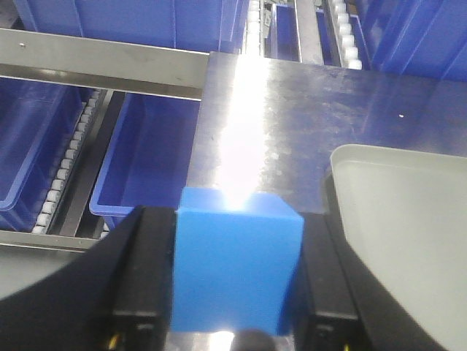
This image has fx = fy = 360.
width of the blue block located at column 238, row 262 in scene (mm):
33
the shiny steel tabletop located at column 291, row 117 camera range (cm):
43.2
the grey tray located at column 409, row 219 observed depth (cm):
34.7
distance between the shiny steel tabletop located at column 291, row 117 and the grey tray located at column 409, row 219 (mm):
168
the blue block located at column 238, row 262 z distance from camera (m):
0.096
